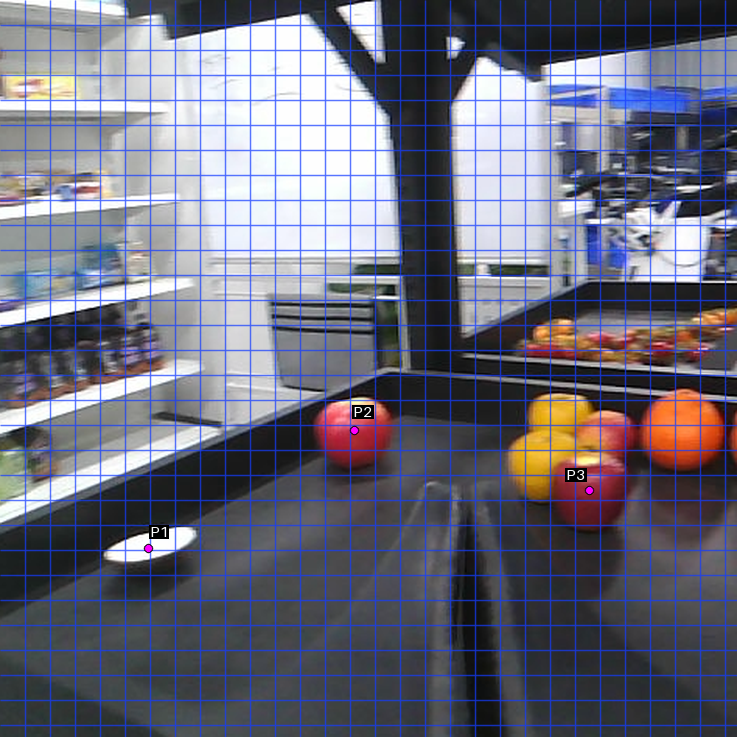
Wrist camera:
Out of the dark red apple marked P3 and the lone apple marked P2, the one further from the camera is the lone apple.
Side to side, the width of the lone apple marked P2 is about 9.7 cm.
